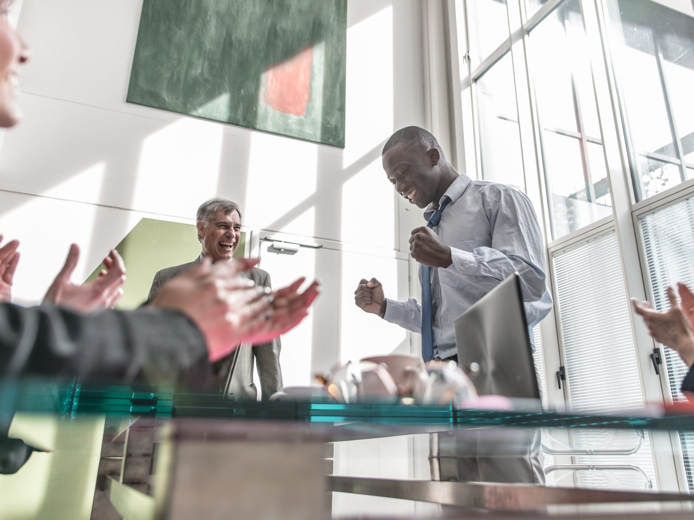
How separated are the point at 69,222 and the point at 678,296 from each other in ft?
12.7

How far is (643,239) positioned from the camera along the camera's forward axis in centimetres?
317

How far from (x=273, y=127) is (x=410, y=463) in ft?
9.64

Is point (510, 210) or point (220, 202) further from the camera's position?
point (220, 202)

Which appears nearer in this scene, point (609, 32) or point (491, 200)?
point (491, 200)

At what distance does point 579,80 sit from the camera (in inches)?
148

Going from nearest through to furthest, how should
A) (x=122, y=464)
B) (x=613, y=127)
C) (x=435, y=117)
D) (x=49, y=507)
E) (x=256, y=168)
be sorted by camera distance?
(x=122, y=464), (x=49, y=507), (x=613, y=127), (x=256, y=168), (x=435, y=117)

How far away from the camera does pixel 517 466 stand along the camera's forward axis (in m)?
1.56

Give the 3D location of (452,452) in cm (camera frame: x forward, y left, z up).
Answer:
(173, -35, -64)

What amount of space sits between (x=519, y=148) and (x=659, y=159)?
1186mm

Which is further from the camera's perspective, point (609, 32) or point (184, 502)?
point (609, 32)

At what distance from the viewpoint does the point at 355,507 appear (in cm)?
160

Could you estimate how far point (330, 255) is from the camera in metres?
4.16

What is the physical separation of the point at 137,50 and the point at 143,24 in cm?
27

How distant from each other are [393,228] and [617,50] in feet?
6.74

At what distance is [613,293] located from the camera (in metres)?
3.22

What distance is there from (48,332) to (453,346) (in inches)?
57.1

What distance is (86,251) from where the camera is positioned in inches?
132

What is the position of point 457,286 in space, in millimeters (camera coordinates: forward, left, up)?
(1738, -367, -88)

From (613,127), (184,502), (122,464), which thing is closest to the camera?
(184,502)

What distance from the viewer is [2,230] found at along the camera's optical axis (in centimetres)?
319

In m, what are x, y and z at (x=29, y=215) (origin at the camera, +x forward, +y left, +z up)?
(3.29, 2.06, 0.29)

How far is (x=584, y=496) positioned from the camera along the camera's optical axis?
2.99ft
